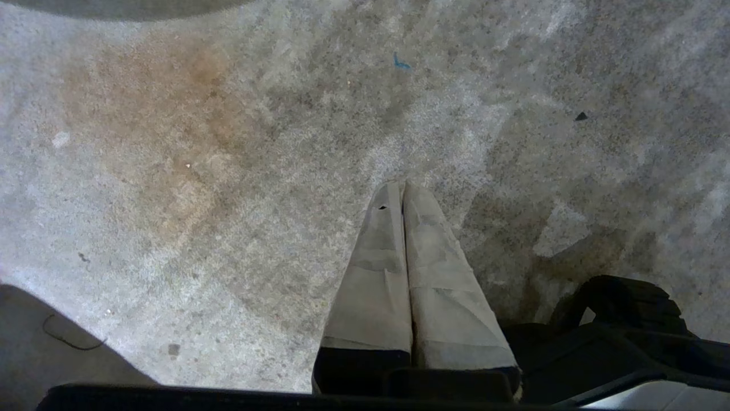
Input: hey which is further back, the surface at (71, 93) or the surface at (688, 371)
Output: That's the surface at (71, 93).
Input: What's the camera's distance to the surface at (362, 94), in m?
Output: Close to 0.466 m.
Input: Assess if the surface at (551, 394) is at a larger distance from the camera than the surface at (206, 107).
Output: No.
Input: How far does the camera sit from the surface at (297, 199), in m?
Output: Estimated at 0.505 m.
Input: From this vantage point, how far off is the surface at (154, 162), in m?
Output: 0.497 m from the camera.
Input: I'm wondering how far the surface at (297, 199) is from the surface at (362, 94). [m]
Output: It's about 0.163 m.
